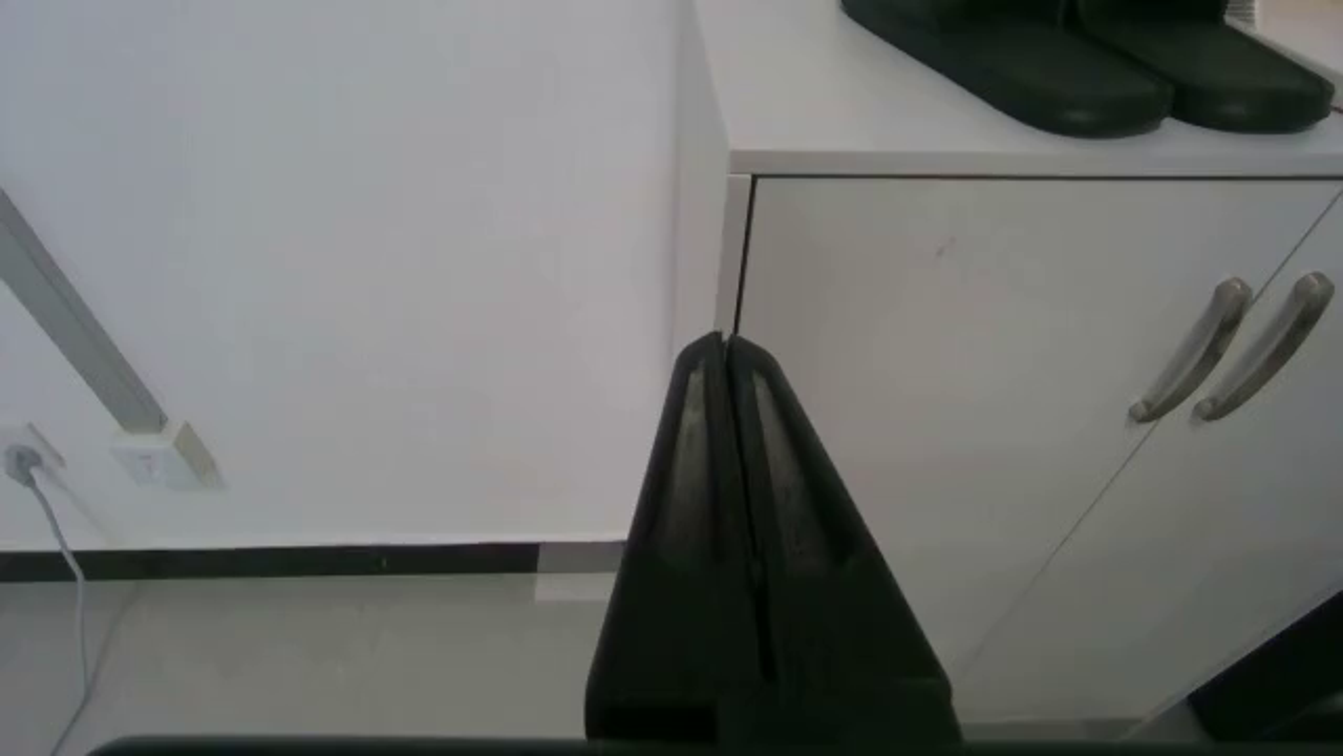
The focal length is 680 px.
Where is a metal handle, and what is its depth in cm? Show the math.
Location: (1178, 385)
Edges: (1148, 421), (1246, 284)
Span in the image = √((1246 - 1148)² + (421 - 284)²) = 168 px
Actual span ≈ 7.9 cm
Distance = focal length × actual span / span in the image = 680 × 7.9 / 168 = 32.0 cm
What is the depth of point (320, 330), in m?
0.613
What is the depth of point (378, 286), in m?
0.586
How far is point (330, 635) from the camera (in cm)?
82.2
